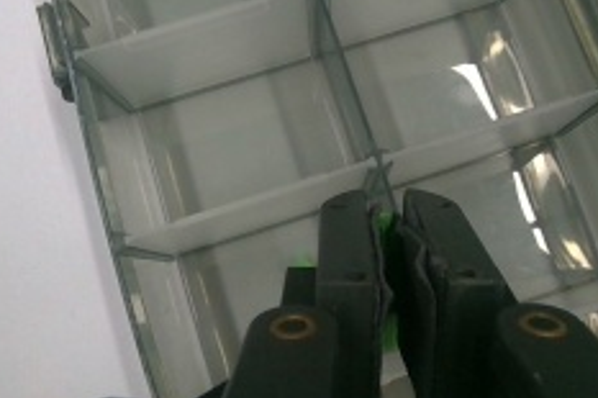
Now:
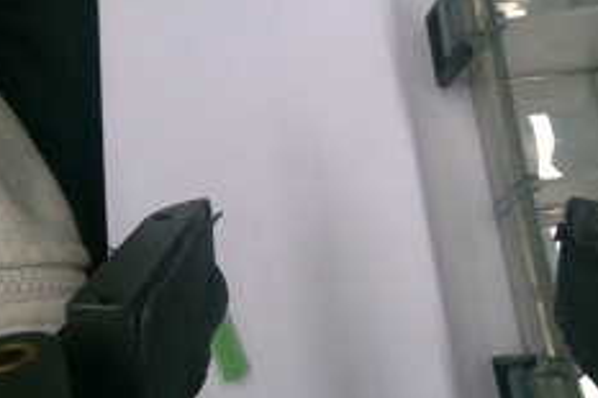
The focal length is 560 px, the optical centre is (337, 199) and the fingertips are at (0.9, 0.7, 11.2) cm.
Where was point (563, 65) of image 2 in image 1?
[215, 78]
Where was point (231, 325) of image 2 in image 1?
out of view
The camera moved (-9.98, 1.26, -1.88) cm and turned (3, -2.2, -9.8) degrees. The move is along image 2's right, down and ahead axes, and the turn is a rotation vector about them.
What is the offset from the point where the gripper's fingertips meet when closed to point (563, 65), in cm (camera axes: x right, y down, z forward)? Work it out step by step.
Same point in image 1: (215, 78)
Lens distortion: small
Without the rotation = (215, 78) rotated by (-3, 2.2, 9.8) degrees = (258, 92)
Parallax in x = 258 − 563 = -305 px
Pixels from centre = 258 − 337 = -79 px
Depth = (focal length × move right − pixels from centre × move ahead) / parallax = (560 × (-9.98) − (-79) × (-1.88)) / (-305) = (-5588.8 − 148.52) / (-305) = -5737.32 / (-305) = 18.8 cm
Right of the camera = (x − centre x) × depth / focal length = (563 − 337) × 18.8 / 560 = 7.6 cm
Down from the camera = (y − centre y) × depth / focal length = (65 − 199) × 18.8 / 560 = -4.5 cm
Offset = (right, down, depth) − fingertips = (7.6, -4.5, 18.8) − (0.9, 0.7, 11.2) = (6.7, -5.2, 7.6) cm
Between the fingers? no
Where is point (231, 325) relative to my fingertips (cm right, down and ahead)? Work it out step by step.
Same point in image 1: out of view, so can't triangulate
Depth by eye ≈ 18.1 cm
Right of the camera = (x − centre x) × depth / focal length = (231 − 337) × 18.1 / 560 = -3.4 cm
Down from the camera = (y − centre y) × depth / focal length = (325 − 199) × 18.1 / 560 = 4.1 cm
Offset = (right, down, depth) − fingertips = (-3.4, 4.1, 18.1) − (0.9, 0.7, 11.2) = (-4.3, 3.4, 6.9) cm
Between the fingers? no
